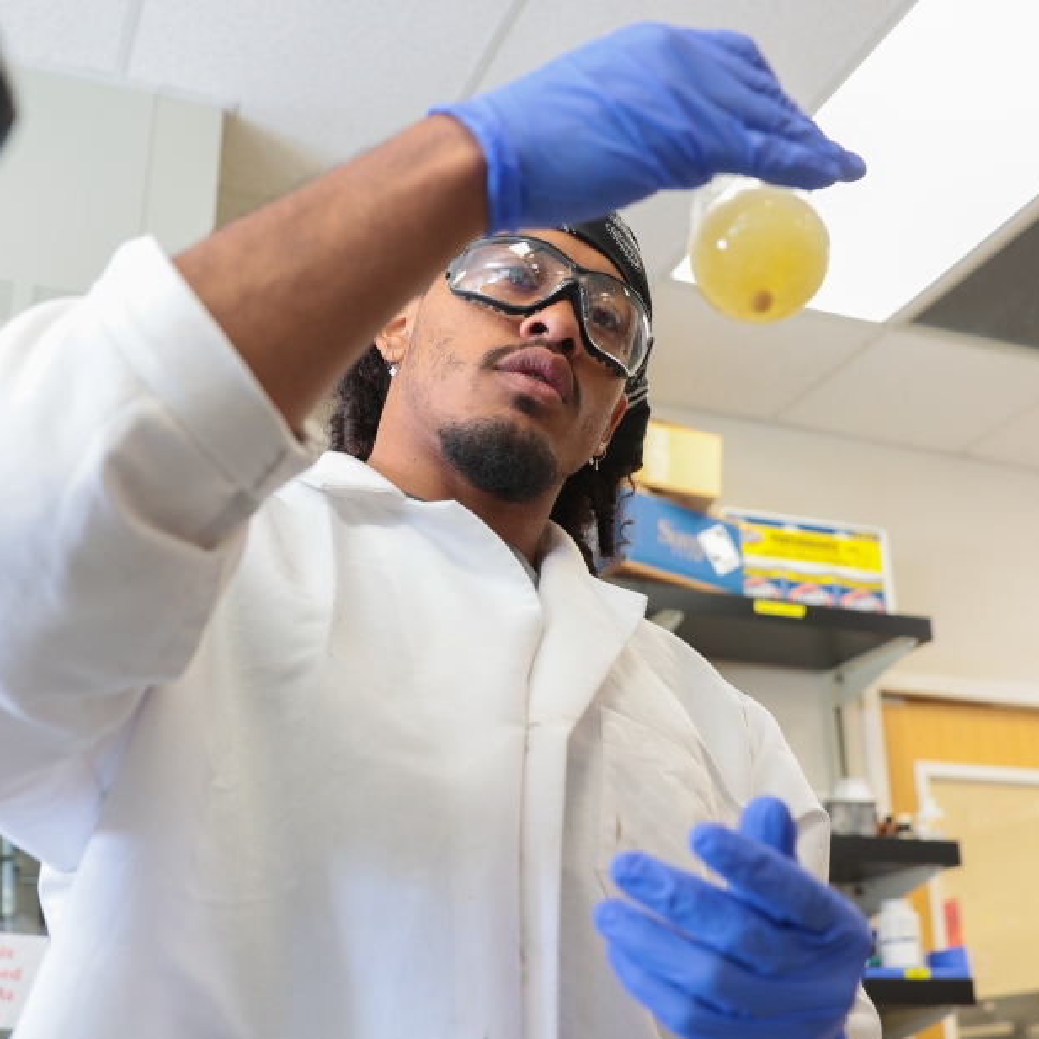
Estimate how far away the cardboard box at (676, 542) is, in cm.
298.4
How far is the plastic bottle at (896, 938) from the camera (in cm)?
290.8
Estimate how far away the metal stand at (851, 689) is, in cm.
338.7
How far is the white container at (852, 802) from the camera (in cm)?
299.4
